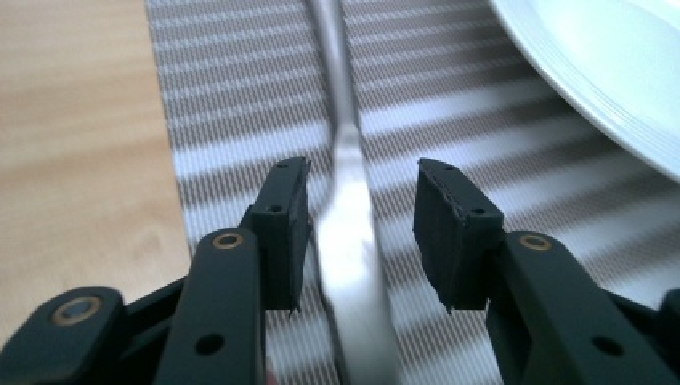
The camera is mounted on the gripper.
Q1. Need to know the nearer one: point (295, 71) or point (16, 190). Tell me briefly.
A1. Point (16, 190) sits closer.

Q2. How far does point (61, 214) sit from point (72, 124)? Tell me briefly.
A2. I'd say 3 centimetres.

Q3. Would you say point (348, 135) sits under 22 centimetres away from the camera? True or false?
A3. true

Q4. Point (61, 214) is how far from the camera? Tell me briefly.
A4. Maybe 11 centimetres.

